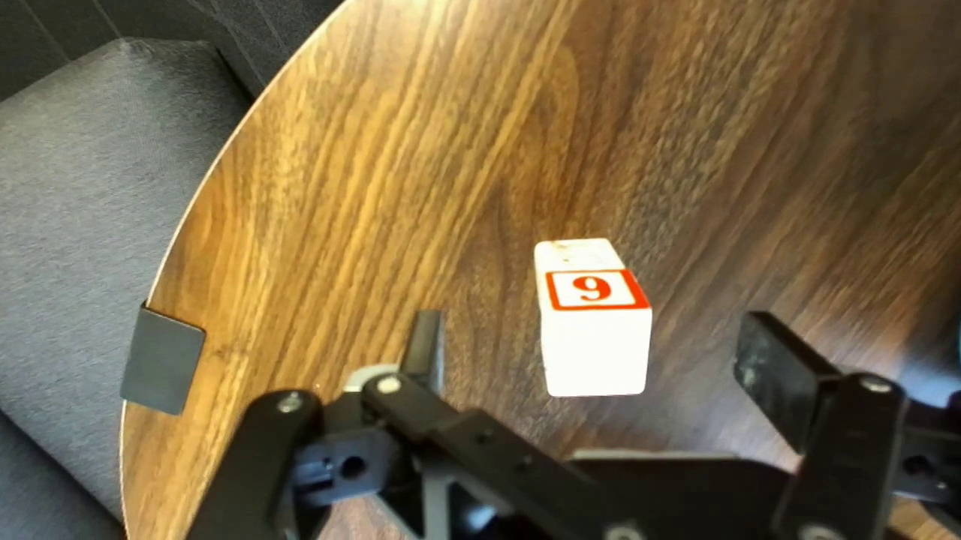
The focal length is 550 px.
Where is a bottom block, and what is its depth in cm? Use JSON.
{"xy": [576, 253], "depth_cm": 20.1}
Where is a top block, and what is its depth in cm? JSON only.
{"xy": [595, 352], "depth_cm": 16.7}
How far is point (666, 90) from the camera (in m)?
0.192
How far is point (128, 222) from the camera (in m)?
0.870
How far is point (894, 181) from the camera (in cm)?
20.7
